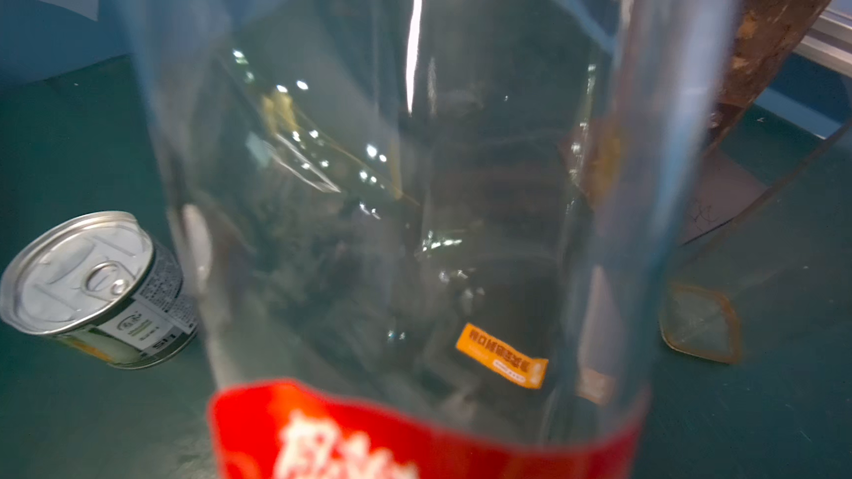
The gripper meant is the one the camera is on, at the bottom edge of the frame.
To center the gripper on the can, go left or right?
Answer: Left.
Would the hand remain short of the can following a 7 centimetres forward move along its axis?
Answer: Yes.
